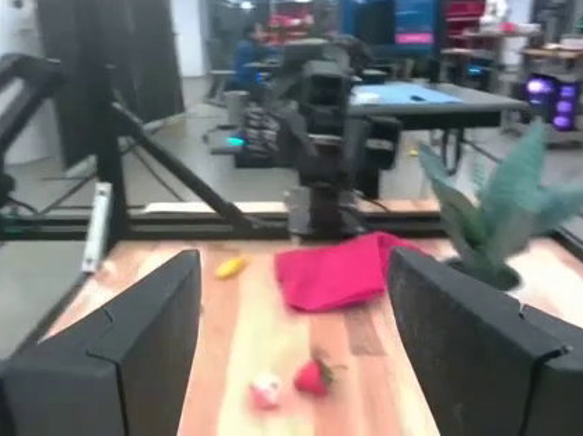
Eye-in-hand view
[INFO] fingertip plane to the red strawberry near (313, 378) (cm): 25.2
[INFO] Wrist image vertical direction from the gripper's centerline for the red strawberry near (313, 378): down
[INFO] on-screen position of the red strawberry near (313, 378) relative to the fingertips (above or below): below
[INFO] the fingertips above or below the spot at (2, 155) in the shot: below
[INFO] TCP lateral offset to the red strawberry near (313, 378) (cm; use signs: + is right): 5.0
